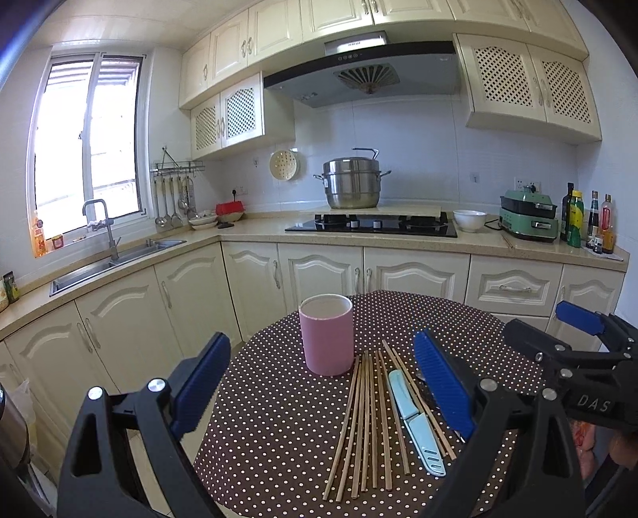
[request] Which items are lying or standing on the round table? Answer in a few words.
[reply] Pink cup, chopsticks, light blue-handled tool
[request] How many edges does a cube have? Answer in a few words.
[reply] 12 edges
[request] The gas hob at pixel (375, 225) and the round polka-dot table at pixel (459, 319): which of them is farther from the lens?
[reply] The gas hob sits farther back.
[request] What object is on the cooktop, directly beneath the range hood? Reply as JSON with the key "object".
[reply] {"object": "stainless steel pot"}
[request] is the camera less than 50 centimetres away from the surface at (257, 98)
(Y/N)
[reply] N
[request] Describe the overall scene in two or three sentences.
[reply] This is a bright kitchen with cream cabinets, a corner counter and a window on the left. In the foreground, a round table with a polka-dot cover holds a pink cup, several chopsticks and a light blue-handled tool. Black gripper arms with blue pads reach in from both sides.
